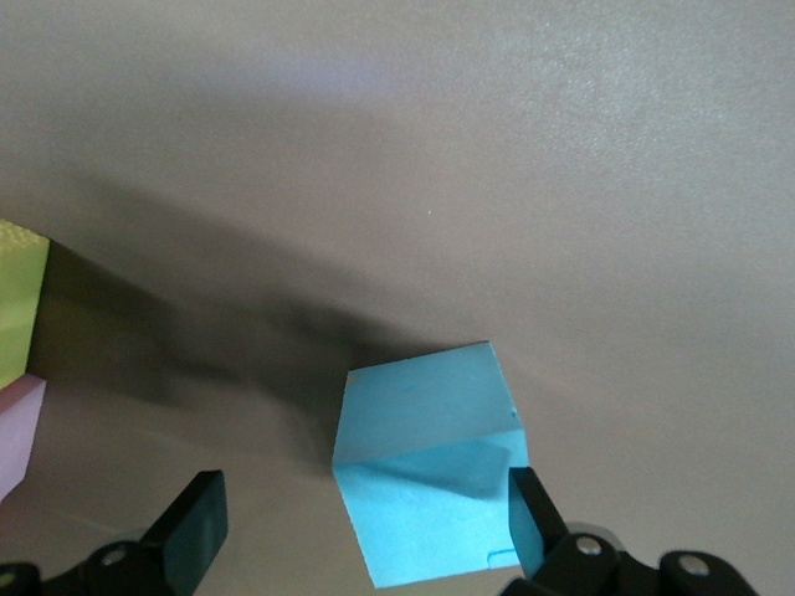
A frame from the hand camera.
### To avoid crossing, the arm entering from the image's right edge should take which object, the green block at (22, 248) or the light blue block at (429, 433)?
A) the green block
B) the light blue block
B)

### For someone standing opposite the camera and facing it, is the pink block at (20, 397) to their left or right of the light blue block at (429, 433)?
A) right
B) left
A)

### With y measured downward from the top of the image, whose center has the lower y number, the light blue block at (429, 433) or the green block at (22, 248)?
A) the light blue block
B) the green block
B)

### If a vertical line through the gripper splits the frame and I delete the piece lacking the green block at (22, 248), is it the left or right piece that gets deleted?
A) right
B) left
A)

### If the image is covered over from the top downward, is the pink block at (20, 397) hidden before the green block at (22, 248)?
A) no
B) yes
A)

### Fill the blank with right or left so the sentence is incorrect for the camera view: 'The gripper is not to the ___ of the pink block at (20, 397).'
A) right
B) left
A)

